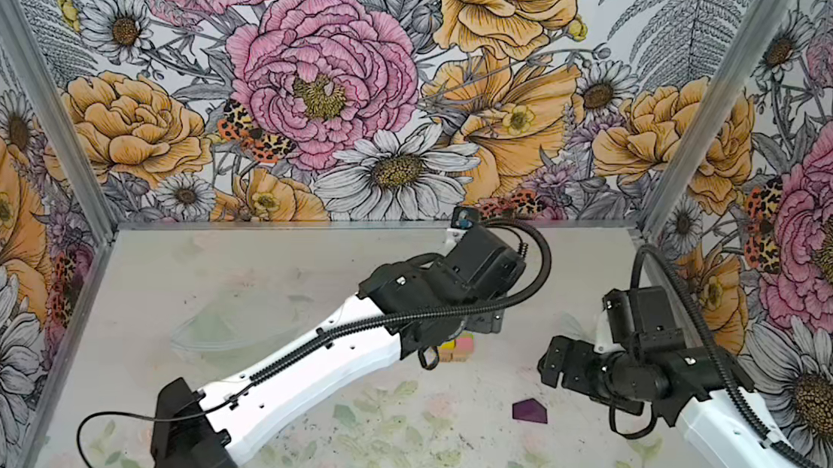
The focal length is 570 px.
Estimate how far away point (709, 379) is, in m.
0.533
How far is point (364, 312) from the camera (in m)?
0.527
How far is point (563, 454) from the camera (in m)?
0.917
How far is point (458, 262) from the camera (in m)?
0.576
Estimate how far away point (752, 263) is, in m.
0.970
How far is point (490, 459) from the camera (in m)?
0.913
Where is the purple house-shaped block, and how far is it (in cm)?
(526, 409), 96.2 cm
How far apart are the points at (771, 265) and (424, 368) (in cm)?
67.3
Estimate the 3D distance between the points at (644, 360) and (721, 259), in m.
0.589
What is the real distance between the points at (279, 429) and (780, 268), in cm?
85.2
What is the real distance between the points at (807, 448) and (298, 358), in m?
0.832
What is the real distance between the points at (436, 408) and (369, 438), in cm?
12.3
